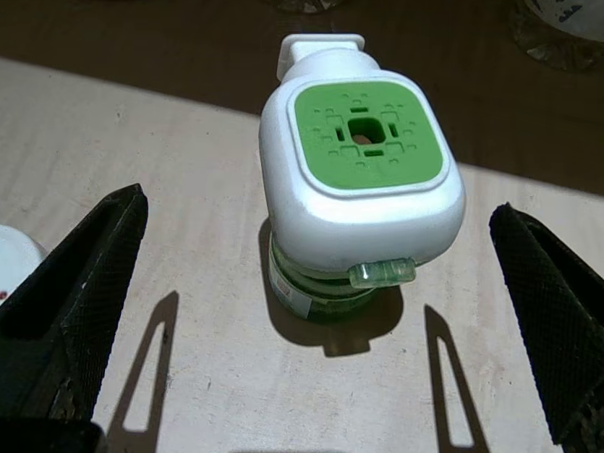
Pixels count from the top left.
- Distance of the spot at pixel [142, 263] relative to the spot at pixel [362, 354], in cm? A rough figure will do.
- About 9 cm apart.
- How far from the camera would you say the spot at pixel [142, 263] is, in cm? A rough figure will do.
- Around 19 cm.
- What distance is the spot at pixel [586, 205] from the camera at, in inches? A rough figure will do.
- 9 in from the camera.
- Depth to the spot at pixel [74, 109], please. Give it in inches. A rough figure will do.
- Around 9 in.
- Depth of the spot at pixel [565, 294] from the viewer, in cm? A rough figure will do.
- 9 cm.
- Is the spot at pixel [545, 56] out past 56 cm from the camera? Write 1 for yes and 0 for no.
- 0
